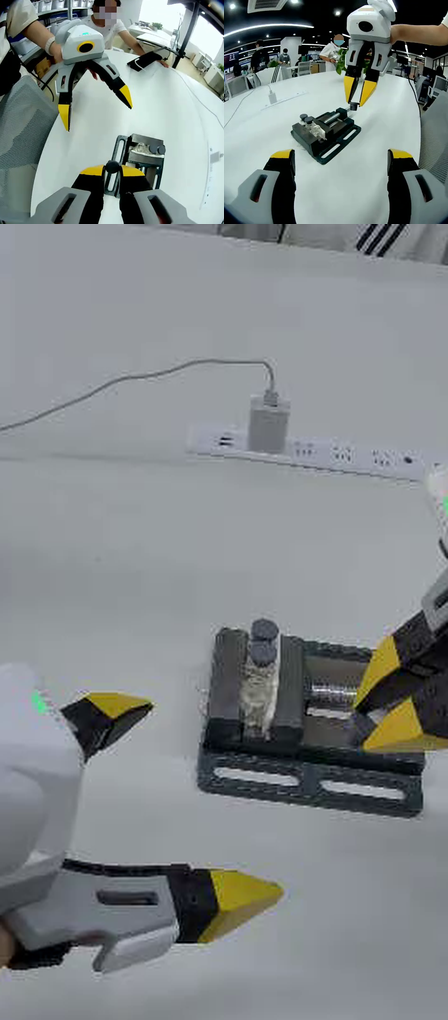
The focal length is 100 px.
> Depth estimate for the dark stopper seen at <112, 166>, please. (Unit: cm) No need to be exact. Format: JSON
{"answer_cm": 11}
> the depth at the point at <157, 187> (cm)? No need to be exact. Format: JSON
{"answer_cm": 17}
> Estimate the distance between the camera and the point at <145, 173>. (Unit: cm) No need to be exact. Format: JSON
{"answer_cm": 18}
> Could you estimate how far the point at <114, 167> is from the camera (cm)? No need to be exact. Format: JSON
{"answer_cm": 11}
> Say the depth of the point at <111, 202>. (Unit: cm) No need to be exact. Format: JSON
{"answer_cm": 16}
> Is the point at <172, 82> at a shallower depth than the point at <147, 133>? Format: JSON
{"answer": false}
